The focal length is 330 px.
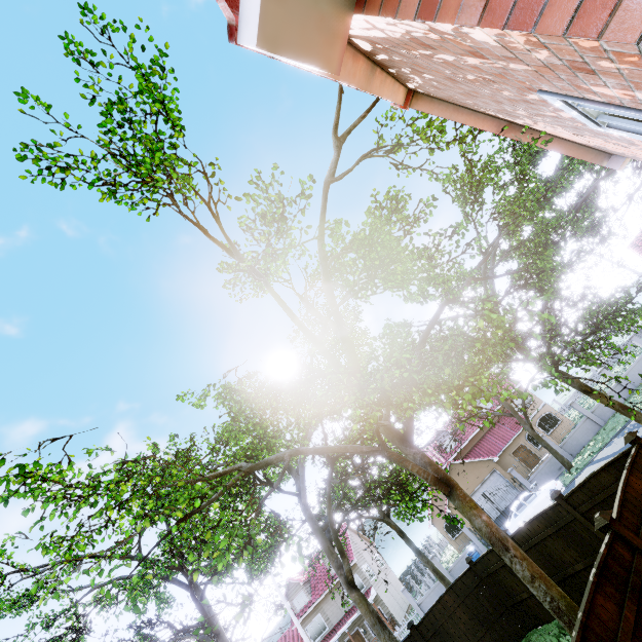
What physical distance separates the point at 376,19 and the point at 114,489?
27.1ft

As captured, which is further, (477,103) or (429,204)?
(429,204)

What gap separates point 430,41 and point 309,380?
952 cm

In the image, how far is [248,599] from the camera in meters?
4.98

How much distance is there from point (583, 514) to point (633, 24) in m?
12.0

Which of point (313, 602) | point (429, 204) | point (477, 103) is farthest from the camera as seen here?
point (313, 602)

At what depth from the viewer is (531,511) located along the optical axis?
20852mm

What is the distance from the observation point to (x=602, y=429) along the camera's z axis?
937 inches

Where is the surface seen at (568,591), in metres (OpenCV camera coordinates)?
(7.55, 8.25, 10.03)

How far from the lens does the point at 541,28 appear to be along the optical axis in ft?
4.37

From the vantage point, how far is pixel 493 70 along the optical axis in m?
2.36

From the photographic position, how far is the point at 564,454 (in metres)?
25.5

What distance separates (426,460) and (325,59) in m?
8.78

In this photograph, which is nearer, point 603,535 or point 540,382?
point 540,382

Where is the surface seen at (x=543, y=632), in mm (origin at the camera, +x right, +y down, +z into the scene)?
(7345, 10262, 10823)

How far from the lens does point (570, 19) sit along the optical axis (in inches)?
49.9

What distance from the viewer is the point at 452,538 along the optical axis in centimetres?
3408

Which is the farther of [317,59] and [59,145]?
[59,145]

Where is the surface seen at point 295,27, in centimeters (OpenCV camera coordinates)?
(-14, -158, 177)

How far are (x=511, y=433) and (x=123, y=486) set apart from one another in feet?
122

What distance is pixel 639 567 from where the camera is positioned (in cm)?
535

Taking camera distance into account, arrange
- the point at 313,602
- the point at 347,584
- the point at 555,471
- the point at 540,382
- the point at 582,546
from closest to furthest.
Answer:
the point at 540,382 → the point at 582,546 → the point at 347,584 → the point at 555,471 → the point at 313,602

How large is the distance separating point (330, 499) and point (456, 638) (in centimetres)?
646
